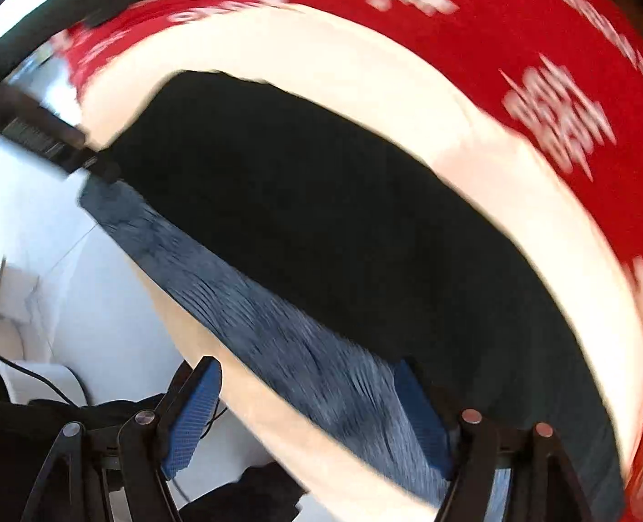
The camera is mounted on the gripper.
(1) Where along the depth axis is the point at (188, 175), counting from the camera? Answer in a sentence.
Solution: The camera is separated from the point at (188, 175) by 9.1 inches.
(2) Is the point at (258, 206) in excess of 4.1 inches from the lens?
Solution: yes
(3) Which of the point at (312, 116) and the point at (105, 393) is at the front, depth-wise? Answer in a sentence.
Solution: In the comparison between the point at (312, 116) and the point at (105, 393), the closer to the camera is the point at (312, 116).
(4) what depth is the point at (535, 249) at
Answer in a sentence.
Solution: The picture puts the point at (535, 249) at a depth of 10.3 inches.
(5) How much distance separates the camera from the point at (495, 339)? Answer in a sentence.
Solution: From where the picture was taken, the point at (495, 339) is about 8.5 inches away.
